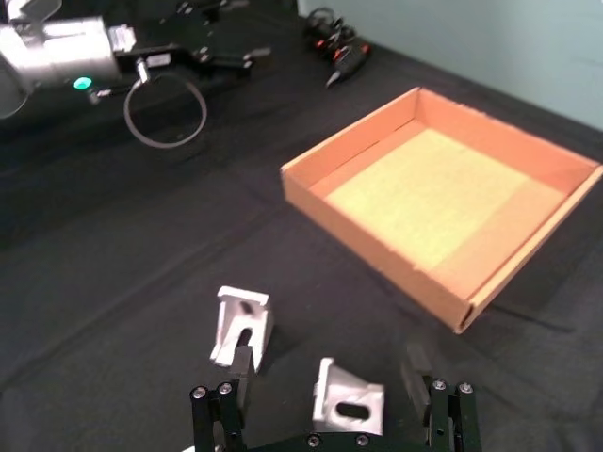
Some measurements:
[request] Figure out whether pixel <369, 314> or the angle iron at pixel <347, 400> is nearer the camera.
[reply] Closer: the angle iron at pixel <347, 400>
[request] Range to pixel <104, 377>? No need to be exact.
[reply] 26 cm or so.
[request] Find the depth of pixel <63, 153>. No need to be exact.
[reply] Maybe 44 cm.
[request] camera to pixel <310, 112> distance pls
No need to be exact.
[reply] I'd say 47 cm.
